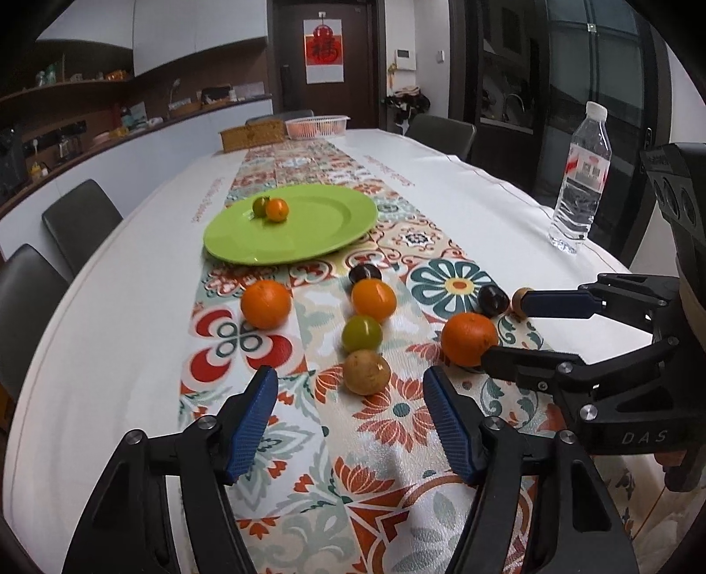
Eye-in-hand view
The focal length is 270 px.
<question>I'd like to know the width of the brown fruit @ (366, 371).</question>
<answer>It measures about 28 mm.</answer>
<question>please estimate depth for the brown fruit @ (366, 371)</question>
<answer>Around 149 mm.</answer>
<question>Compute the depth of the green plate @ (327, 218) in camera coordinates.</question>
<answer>It's 330 mm away.</answer>
